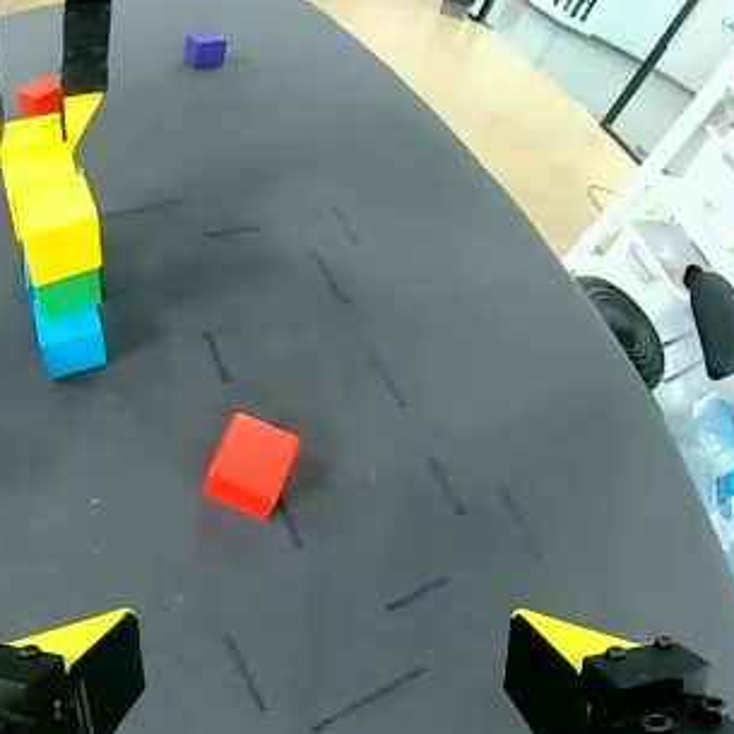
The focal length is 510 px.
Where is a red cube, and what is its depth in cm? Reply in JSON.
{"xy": [249, 470], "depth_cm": 20.2}
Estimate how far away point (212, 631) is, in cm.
19.8
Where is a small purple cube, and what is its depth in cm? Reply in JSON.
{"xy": [208, 46], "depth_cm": 35.3}
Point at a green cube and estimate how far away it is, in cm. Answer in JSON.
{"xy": [73, 294], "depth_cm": 18.7}
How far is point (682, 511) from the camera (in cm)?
30.6
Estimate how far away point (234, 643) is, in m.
0.198
